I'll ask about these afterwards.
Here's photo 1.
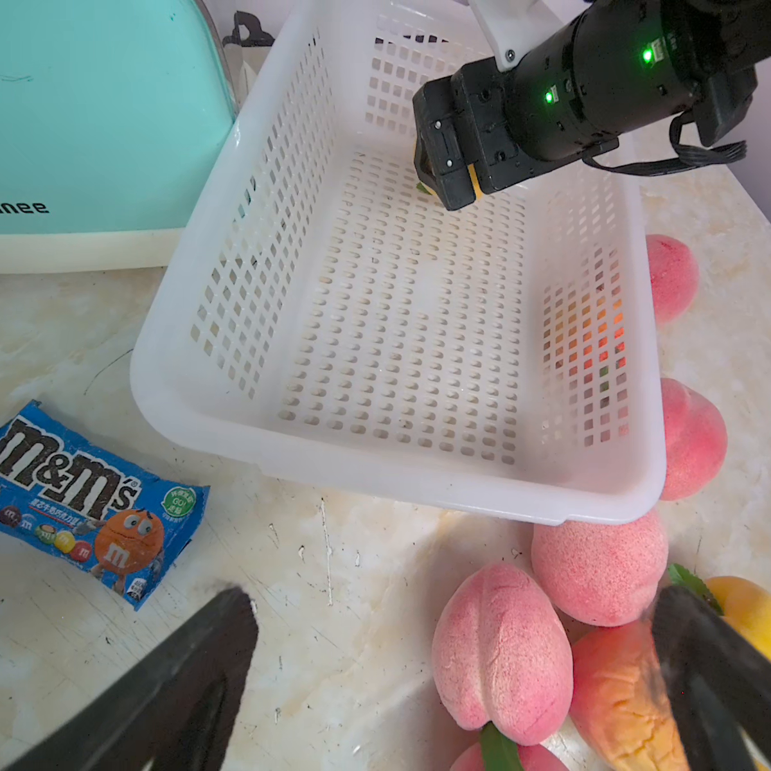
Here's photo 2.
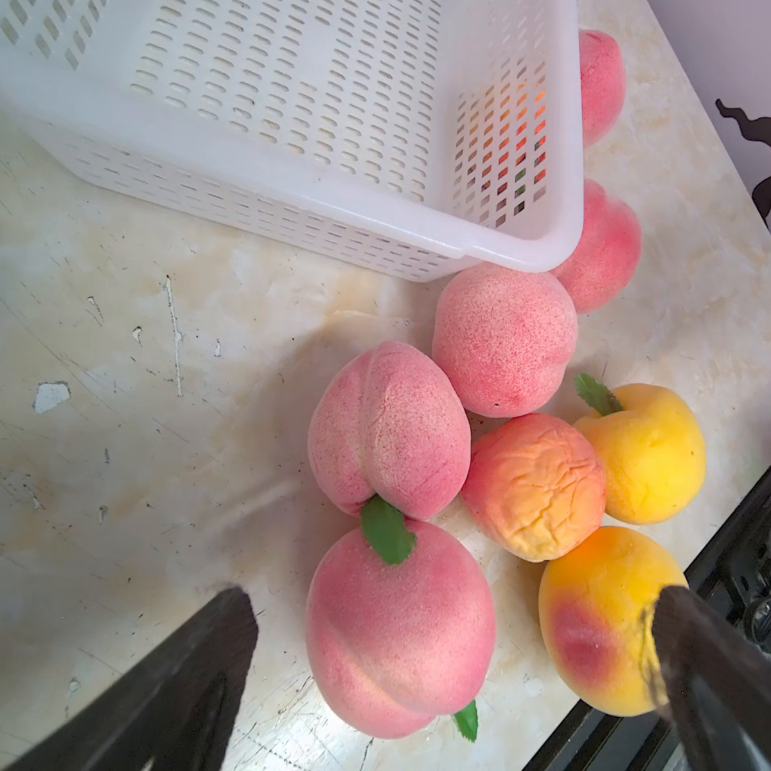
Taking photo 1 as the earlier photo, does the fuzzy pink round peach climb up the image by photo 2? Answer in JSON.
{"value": "yes"}
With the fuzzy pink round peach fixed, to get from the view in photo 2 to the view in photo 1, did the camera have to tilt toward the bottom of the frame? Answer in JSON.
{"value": "no"}
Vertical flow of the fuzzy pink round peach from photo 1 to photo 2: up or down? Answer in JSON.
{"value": "up"}
